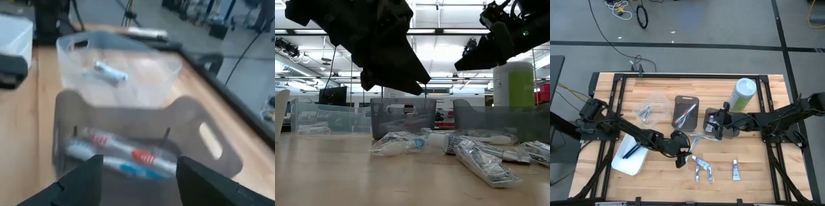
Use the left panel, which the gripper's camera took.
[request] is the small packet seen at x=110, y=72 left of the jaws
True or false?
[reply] true
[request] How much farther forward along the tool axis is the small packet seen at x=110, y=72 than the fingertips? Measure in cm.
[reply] 39.4 cm
